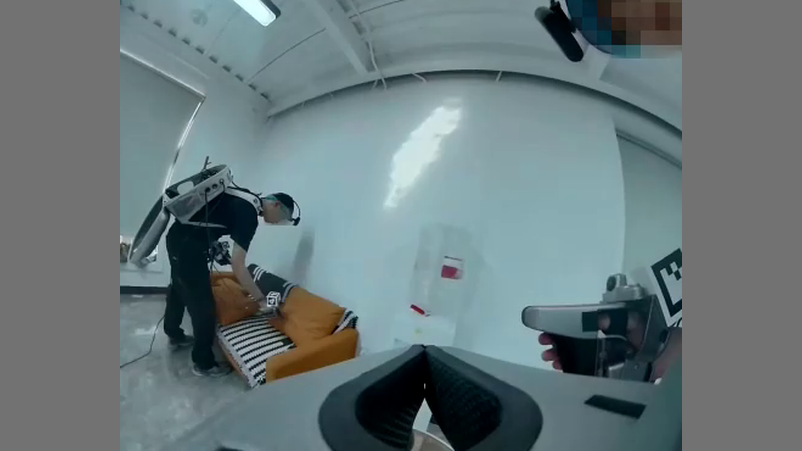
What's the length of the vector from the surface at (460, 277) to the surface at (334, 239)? 1.05 metres
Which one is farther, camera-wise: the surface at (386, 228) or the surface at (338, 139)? The surface at (338, 139)
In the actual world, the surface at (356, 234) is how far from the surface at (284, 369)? 0.98 metres
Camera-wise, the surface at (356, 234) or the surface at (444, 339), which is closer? The surface at (444, 339)
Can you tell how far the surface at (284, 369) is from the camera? 0.63 metres
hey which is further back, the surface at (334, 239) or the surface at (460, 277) The surface at (334, 239)
